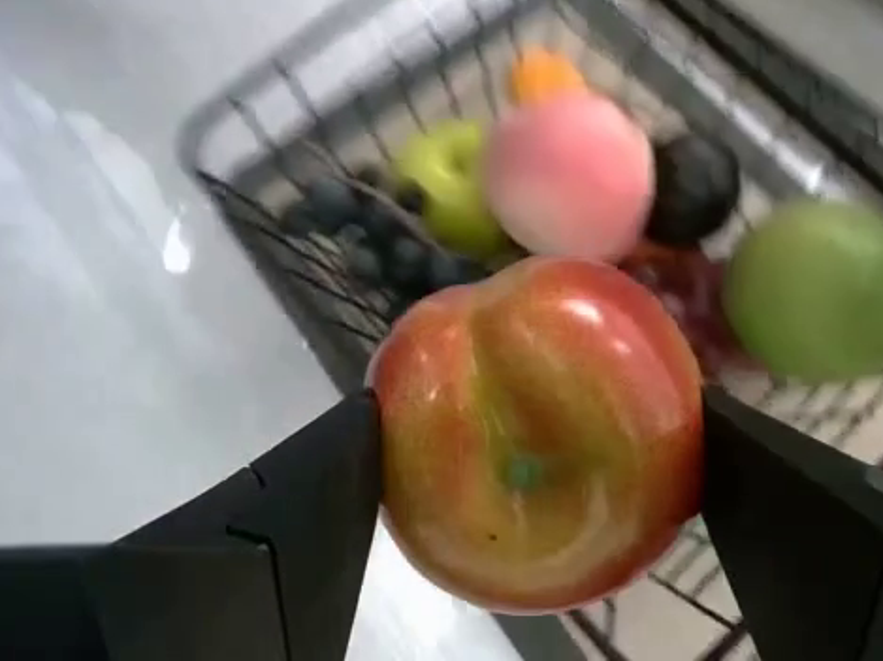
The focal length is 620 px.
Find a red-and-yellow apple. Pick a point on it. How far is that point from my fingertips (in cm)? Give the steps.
Where the fingertips would meet: at (555, 425), depth ≈ 10.9 cm
Red-and-yellow apple: at (539, 430), depth ≈ 9.6 cm
Ahead = object depth − fingertip depth = 9.6 − 10.9 = -1.3 cm
Right of the fingertips ≈ -0.4 cm
Down from the fingertips ≈ -0.2 cm
Total distance = √(ahead² + right² + down²) = √((-1.3)² + (-0.4)² + (-0.2)²) = 1.4 cm
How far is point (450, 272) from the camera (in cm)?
28.3
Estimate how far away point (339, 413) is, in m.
0.094
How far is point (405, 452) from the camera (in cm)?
9.7
